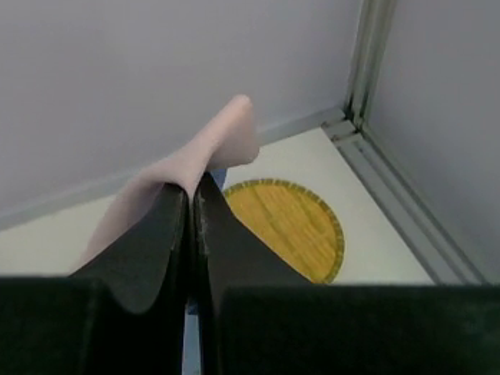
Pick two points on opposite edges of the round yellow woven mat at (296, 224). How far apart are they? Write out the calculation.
True span ≈ 15.9 cm
Edges: (246, 180), (341, 263)
Span in pixels = √((341 - 246)² + (263 - 180)²) = 126 px
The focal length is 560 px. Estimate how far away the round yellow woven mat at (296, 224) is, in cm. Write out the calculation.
Depth = focal length · true span / span in pixels = 560 · 15.9 / 126 = 70.7 cm
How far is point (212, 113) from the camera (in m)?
0.77
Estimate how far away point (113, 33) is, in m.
0.62
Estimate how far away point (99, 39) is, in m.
0.62
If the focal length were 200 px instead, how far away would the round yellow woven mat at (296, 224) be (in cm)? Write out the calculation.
Depth = focal length · true span / span in pixels = 200 · 15.9 / 126 = 25.2 cm
